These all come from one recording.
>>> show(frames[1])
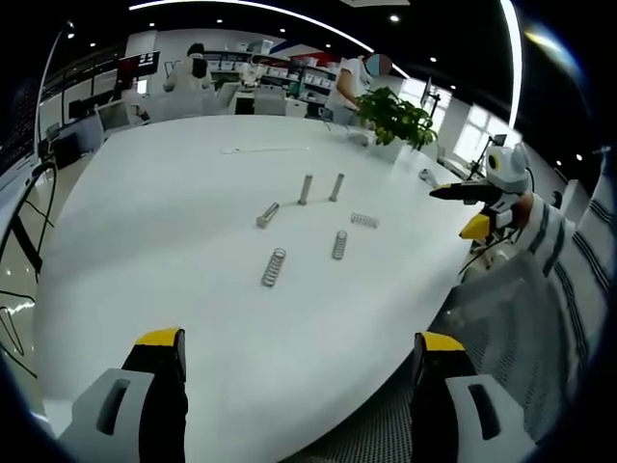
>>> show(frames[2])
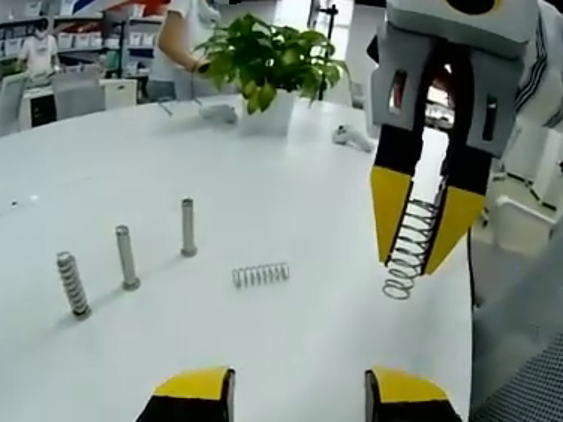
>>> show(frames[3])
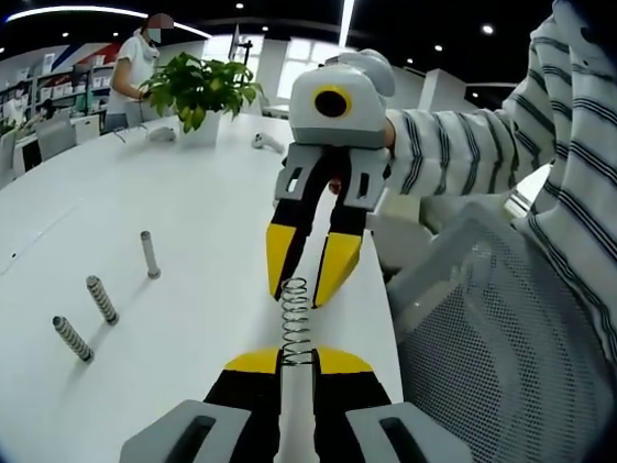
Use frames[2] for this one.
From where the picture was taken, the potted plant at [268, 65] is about 29.2 inches away.
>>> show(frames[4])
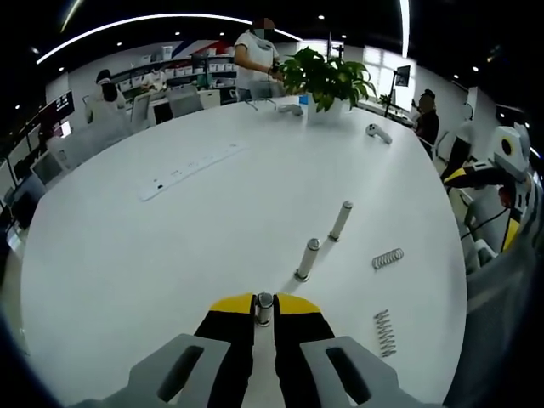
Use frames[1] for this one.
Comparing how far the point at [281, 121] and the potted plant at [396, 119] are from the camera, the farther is the point at [281, 121].
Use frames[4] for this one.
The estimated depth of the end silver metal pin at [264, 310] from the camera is 4.6 inches.
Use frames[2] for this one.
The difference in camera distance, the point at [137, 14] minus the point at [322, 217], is 173.3 inches.
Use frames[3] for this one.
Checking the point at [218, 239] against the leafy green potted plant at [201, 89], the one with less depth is the point at [218, 239].
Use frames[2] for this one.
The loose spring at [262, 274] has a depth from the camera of 11.4 inches.
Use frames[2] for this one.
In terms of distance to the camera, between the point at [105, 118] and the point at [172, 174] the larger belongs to the point at [105, 118].
